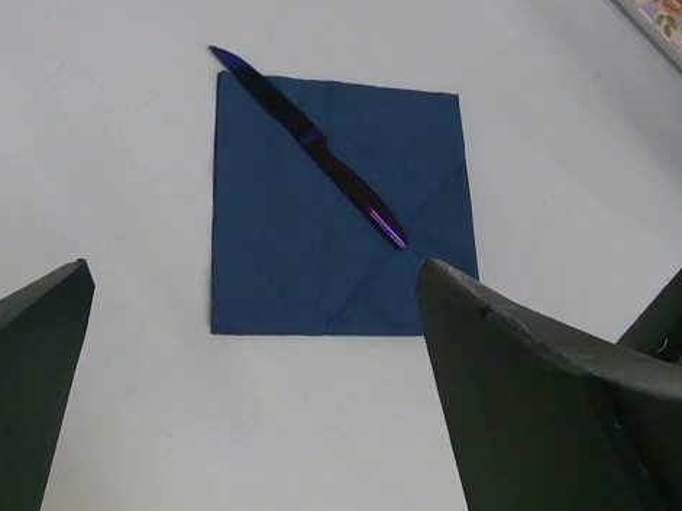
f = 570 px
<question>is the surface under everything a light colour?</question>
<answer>Yes, it's light.</answer>
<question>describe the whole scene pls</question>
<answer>A dark knife with a purplish sheen lies diagonally across a folded blue napkin on a white surface. Dark gripper fingers come in from the lower left and lower right. Part of something with a floral pattern shows in the top right corner.</answer>
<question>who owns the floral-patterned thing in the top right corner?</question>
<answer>Can't tell who owns it from the photo.</answer>
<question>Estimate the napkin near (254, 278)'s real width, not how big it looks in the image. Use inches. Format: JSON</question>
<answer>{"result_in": 8.0}</answer>
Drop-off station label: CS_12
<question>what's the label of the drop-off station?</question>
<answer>CS_12</answer>
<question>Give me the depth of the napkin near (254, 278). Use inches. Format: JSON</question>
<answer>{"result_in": 15.9}</answer>
